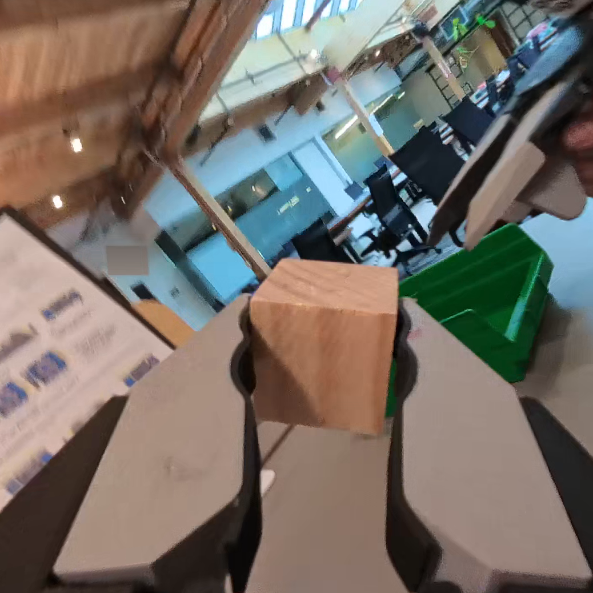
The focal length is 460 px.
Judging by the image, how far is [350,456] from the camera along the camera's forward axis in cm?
57.2

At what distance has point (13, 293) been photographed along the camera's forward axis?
2.172ft

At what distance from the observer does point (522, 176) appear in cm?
26.1

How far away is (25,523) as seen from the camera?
68mm

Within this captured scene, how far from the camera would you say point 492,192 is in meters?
0.267

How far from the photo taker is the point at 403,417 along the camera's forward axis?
0.285ft

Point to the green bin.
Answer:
(484,305)

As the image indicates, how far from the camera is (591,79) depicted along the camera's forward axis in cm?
25.0

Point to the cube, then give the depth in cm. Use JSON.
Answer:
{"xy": [321, 349], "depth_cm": 12.2}

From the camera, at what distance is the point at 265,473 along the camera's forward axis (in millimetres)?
702
